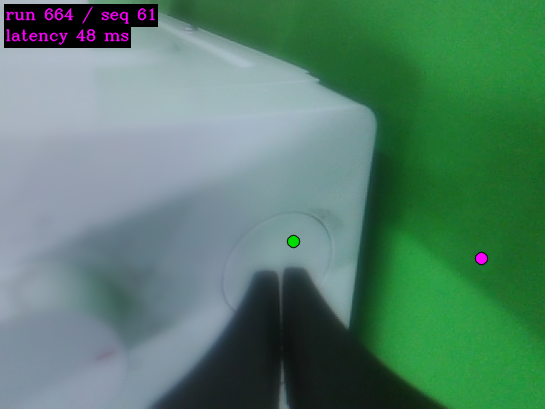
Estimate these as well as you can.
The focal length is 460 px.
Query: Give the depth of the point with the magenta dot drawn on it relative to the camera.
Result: ~0.122 m
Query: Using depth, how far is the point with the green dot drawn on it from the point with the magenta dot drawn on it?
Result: ~0.049 m
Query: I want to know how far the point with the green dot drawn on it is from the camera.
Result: ~0.130 m
